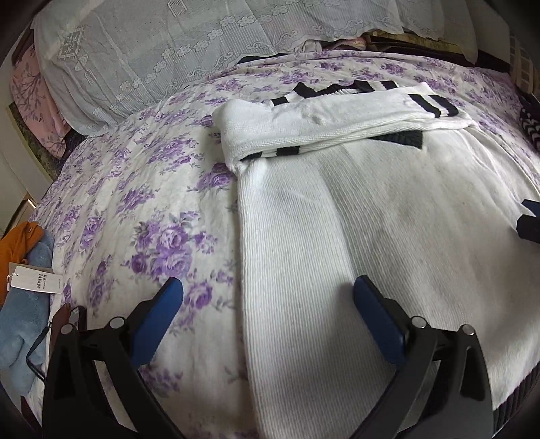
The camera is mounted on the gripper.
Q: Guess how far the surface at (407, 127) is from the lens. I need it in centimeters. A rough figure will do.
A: 16
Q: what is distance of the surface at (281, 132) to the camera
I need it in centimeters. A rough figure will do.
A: 19
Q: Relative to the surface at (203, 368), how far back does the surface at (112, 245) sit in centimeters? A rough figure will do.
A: 6
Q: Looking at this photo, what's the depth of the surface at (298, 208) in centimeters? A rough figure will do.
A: 14
